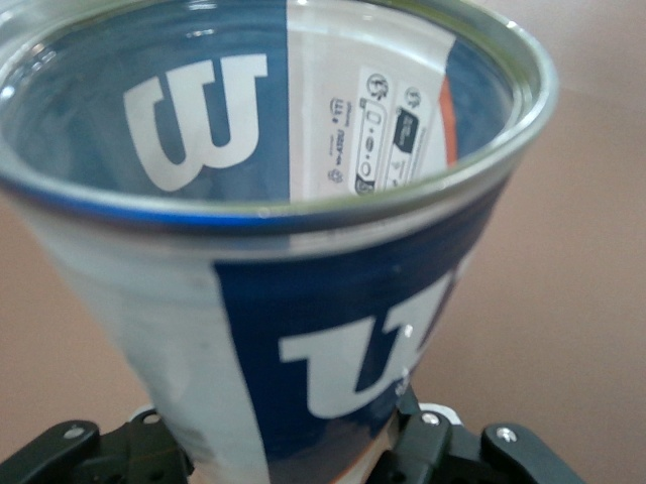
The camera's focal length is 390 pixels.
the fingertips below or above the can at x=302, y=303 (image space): Below
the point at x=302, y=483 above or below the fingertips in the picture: Below
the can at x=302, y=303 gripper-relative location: Right 0.6 centimetres, up 6.0 centimetres, back 8.7 centimetres
